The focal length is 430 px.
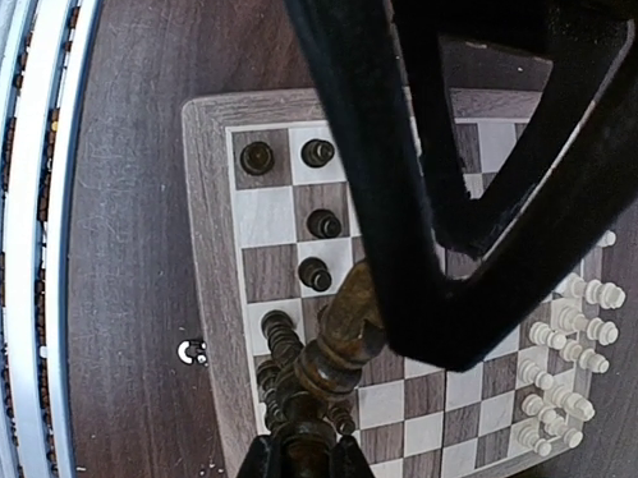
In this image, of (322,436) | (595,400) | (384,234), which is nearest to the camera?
(384,234)

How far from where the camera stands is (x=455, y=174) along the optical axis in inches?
4.44

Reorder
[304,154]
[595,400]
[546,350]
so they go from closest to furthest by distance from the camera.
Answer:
[304,154] < [546,350] < [595,400]

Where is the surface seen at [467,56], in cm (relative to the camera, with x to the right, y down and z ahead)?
(10.3, -12.3, 26.8)

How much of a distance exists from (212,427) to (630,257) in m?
0.371

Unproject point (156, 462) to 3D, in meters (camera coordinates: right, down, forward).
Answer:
(-0.108, 0.153, 0.255)

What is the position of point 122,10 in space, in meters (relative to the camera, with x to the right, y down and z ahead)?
(-0.119, -0.138, 0.219)

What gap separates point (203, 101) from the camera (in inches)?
8.42

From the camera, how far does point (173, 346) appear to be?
24.9 cm

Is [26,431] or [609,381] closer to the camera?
[26,431]

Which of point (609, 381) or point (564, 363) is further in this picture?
point (609, 381)

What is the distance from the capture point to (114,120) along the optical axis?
0.744 feet

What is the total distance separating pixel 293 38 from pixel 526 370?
0.266 meters

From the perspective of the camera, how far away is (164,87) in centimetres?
23.1

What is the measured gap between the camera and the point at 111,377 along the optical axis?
0.798 ft

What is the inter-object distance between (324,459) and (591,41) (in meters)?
0.119

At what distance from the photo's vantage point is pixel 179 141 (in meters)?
0.236

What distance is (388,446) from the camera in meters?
0.260

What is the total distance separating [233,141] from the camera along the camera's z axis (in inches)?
8.63

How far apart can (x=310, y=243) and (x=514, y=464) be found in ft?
0.802

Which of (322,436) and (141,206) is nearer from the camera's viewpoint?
(322,436)

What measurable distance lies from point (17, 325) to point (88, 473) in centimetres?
11.7

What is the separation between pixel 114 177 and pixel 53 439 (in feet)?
0.614
